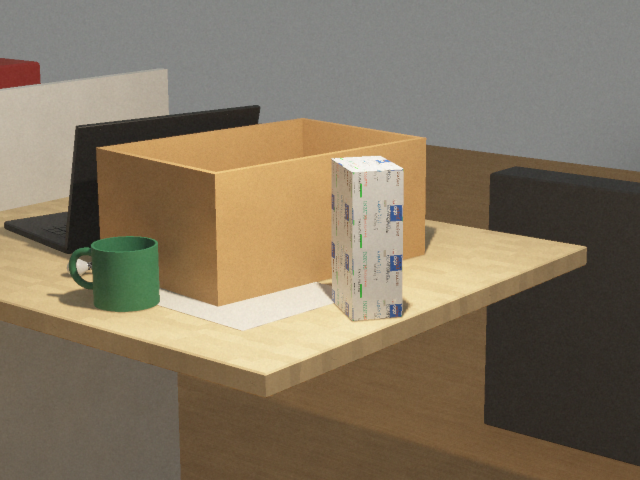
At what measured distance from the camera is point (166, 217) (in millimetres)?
1752

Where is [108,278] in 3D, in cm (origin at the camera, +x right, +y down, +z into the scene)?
(-26.2, 4.8, 167.6)

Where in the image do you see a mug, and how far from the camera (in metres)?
(121, 273), 1.671 metres

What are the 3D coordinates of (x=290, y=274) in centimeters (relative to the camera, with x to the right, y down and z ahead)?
(-3.9, 4.5, 177.7)

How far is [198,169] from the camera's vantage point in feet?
5.55

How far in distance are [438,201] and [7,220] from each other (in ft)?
12.20

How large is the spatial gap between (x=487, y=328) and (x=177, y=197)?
1.63 meters

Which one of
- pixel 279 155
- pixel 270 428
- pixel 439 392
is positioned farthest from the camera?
pixel 439 392

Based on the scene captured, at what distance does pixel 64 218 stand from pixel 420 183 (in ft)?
1.94

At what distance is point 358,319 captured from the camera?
164.1 cm

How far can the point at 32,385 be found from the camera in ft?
7.74

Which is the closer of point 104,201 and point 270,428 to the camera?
point 104,201

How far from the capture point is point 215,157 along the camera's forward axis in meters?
1.98

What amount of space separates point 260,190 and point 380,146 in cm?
21.8

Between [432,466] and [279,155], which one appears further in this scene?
[432,466]

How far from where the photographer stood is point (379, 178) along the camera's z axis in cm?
160.6

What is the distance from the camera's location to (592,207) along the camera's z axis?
9.785 feet

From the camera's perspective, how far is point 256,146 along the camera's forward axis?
6.660ft
